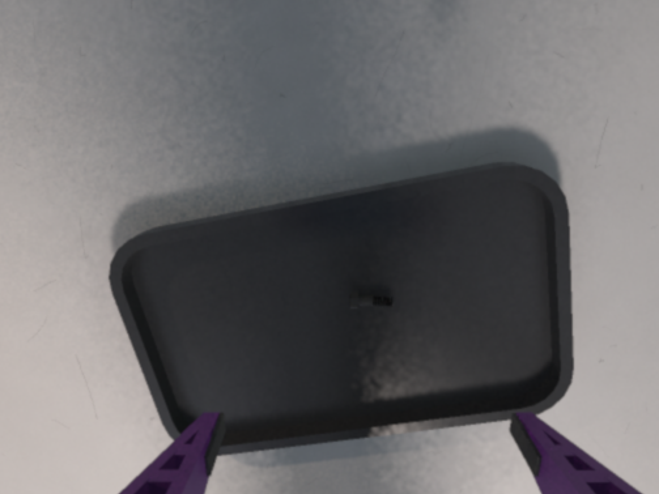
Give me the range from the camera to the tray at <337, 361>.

roughly 23 centimeters

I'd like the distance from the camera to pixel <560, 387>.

roughly 21 centimeters

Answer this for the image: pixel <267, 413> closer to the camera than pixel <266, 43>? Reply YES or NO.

NO

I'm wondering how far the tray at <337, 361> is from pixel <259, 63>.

roughly 15 centimeters

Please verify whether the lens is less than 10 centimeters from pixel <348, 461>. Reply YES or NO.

NO

